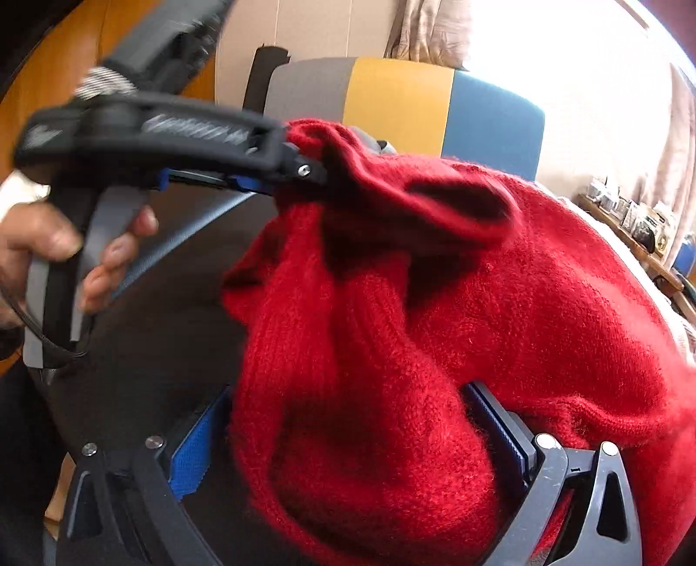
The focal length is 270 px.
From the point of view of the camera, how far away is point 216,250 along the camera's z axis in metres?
0.20

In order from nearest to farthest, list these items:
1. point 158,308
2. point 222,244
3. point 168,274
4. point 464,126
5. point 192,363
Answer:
point 192,363 → point 158,308 → point 168,274 → point 222,244 → point 464,126

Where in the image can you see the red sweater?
(500, 305)

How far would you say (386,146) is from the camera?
0.76 metres

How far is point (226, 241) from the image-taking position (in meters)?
0.21

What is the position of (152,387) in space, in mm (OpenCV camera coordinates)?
(-96, 40, 102)

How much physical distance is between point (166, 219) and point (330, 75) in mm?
954

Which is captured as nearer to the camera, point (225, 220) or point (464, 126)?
point (225, 220)

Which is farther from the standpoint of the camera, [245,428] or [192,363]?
[192,363]

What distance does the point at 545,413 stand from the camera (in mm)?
79

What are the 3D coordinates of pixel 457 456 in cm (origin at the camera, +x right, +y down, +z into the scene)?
(3.2, 4.3, 6.3)

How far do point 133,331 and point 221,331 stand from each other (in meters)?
0.06

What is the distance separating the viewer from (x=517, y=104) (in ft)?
2.03

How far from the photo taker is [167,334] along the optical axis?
0.420ft

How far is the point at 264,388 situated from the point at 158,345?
0.293ft

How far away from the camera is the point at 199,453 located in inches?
2.52

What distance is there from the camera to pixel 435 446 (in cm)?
6.4

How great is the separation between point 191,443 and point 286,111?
117.7cm
